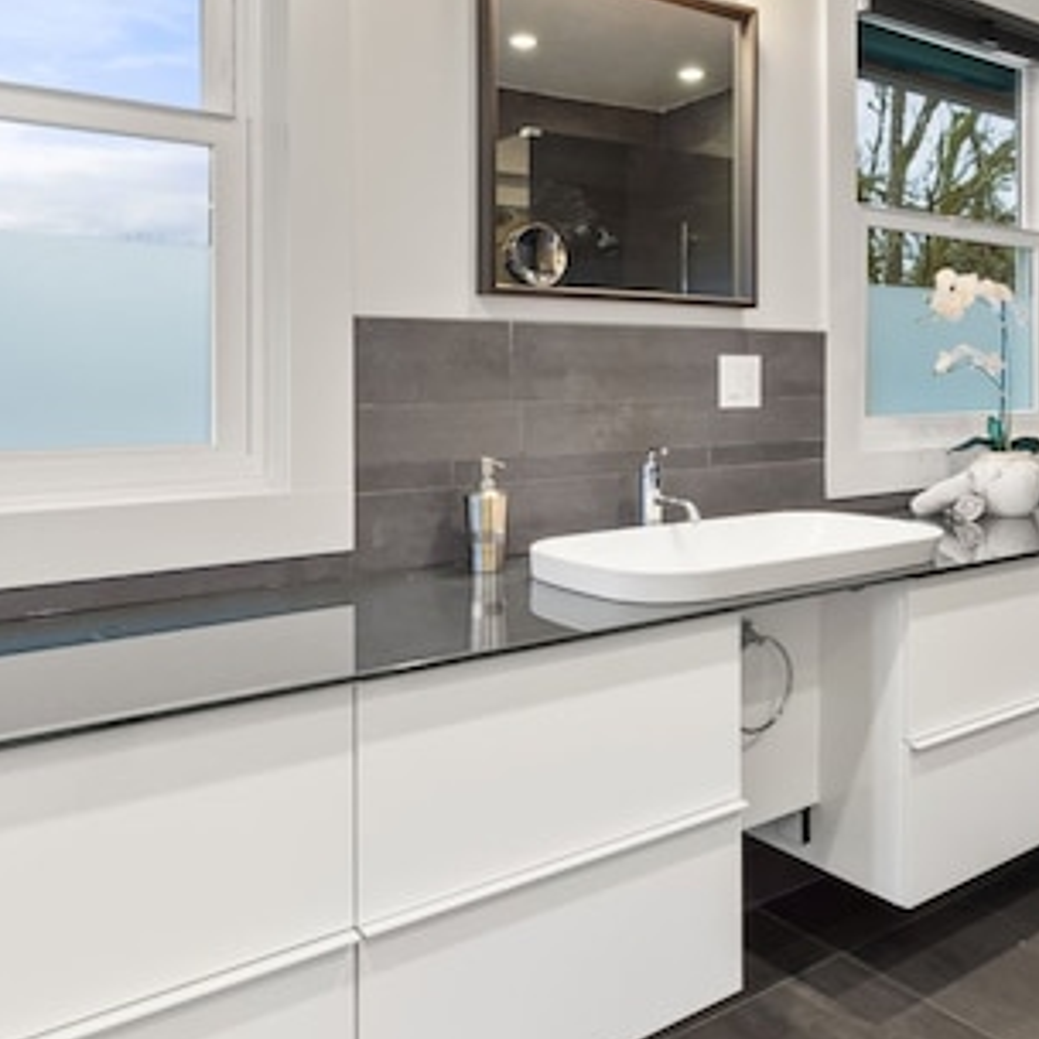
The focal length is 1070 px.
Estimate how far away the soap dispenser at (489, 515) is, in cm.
180.1
